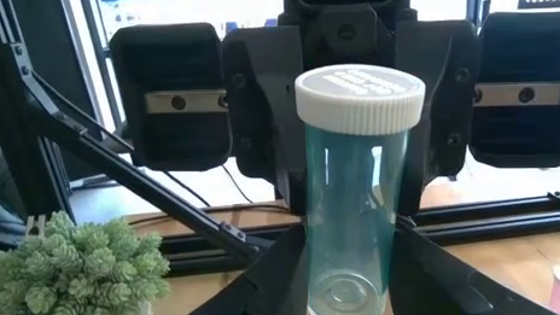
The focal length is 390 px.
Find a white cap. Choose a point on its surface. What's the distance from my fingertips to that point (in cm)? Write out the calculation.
Where the fingertips would meet: pixel (351, 240), depth ~ 10.9 cm
White cap: pixel (360, 99), depth ~ 7.3 cm
Forward = object depth - fingertip depth = 7.3 - 10.9 = -3.6 cm
Right of the fingertips ~ -0.2 cm
Down from the fingertips ~ -3.2 cm
Total distance = sqrt(forward**2 + right**2 + down**2) = sqrt((-3.6)**2 + (-0.2)**2 + (-3.2)**2) = 4.8 cm
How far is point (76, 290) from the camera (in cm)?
31.8
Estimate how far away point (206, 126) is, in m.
0.16
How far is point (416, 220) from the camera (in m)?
0.56
